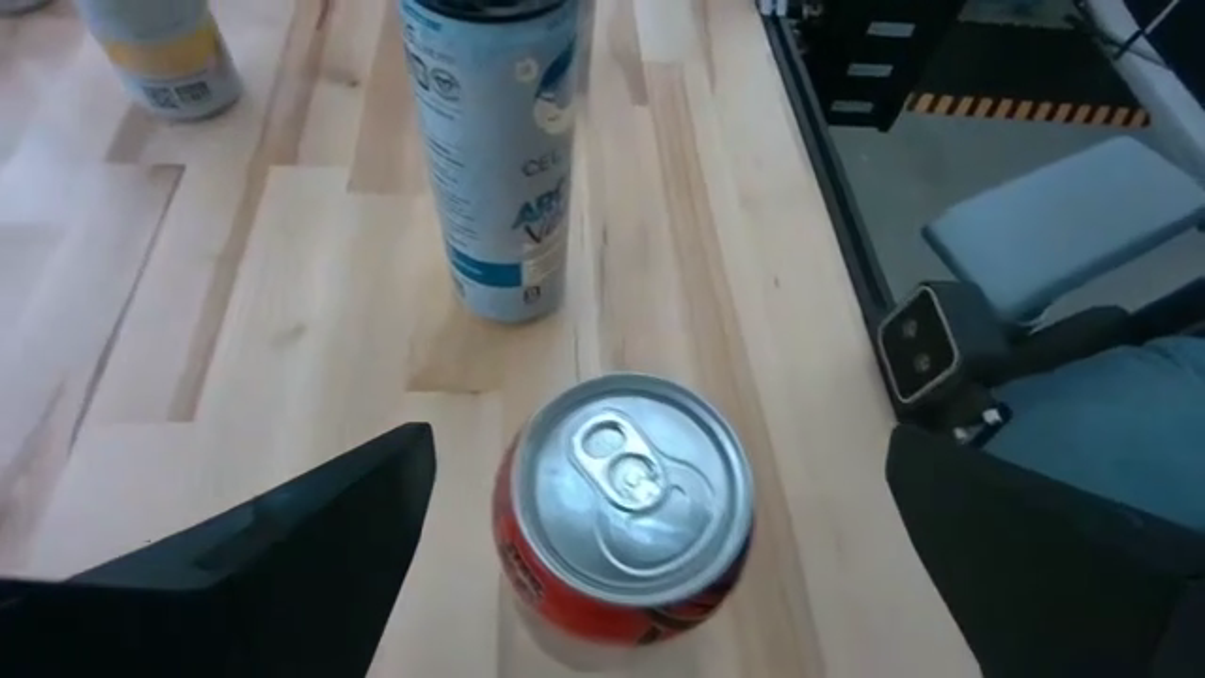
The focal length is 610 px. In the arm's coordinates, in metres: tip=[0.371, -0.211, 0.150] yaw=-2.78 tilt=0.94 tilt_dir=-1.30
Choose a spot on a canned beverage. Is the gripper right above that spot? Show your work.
Canned beverage: at (626, 479)
Spot straight below the gripper: (634, 510)
Gap right in the image ~ -0.002 m
Gap up in the image ~ 0.007 m
Image right, in the arm's axes = (cos(yaw), sin(yaw)) = (cos(-2.78), sin(-2.78)) = (-0.935, -0.354)
Image up, in the arm's axes = (-sin(yaw), cos(yaw)) = (0.354, -0.935)
Move = gap right * image right + gap up * image up = -0.002 * (-0.935, -0.354) + 0.007 * (0.354, -0.935) = (0.004, -0.006) m
New position = tip + move = (0.371, -0.211) + (0.004, -0.006) = (0.375, -0.217) m
Distance to move = sqrt(0.004**2 + (-0.006)**2) = 0.007 m
Lined up (within 0.02 m)? 0.007 < 0.02, so yes
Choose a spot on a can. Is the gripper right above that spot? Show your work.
Can: at (492, 48)
Spot straight below the gripper: (634, 510)
Gap right in the image ~ -0.043 m
Gap up in the image ~ 0.125 m
Image right, in the arm's axes = (cos(yaw), sin(yaw)) = (cos(-2.78), sin(-2.78)) = (-0.935, -0.354)
Image up, in the arm's axes = (-sin(yaw), cos(yaw)) = (0.354, -0.935)
Move = gap right * image right + gap up * image up = -0.043 * (-0.935, -0.354) + 0.125 * (0.354, -0.935) = (0.084, -0.102) m
New position = tip + move = (0.371, -0.211) + (0.084, -0.102) = (0.455, -0.313) m
Distance to move = sqrt(0.084**2 + (-0.102)**2) = 0.132 m
Lined up (within 0.02 m)? 0.132 >= 0.02, so no
